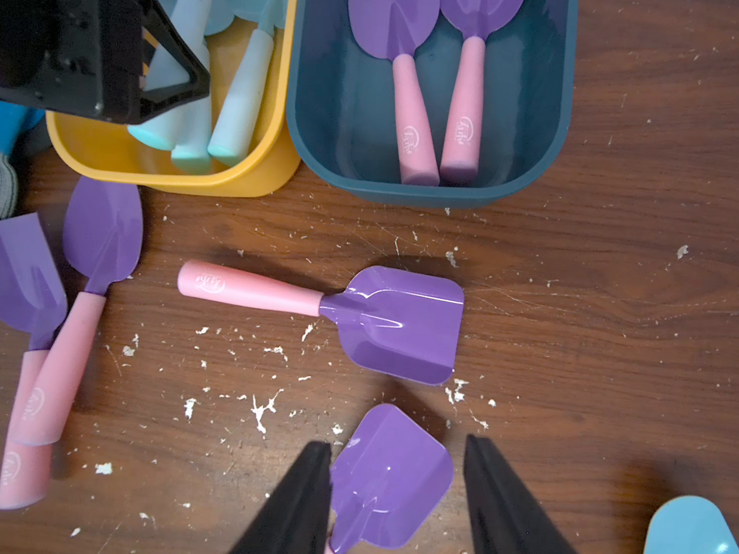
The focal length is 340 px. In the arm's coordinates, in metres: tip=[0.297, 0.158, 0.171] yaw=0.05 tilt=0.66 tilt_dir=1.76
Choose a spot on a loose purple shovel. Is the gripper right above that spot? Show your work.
Loose purple shovel: pixel (389, 480)
Spot straight below the gripper: (405, 385)
Offset right in the picture ≈ -0.011 m
Offset up in the picture ≈ -0.059 m
Picture right, in the arm's axes = (cos(yaw), sin(yaw)) = (cos(0.05), sin(0.05)) = (0.999, 0.050)
Picture up, in the arm's axes = (-sin(yaw), cos(yaw)) = (-0.050, 0.999)
Move = offset right × picture right + offset up × picture up = -0.011 × (0.999, 0.050) + (-0.059) × (-0.050, 0.999) = (-0.008, -0.059) m
New position = tip + move = (0.297, 0.158) + (-0.008, -0.059) = (0.289, 0.099) m
Distance to move = √((-0.008)² + (-0.059)²) = 0.060 m
Lined up (within 0.02 m)? 0.060 ≥ 0.02, so no
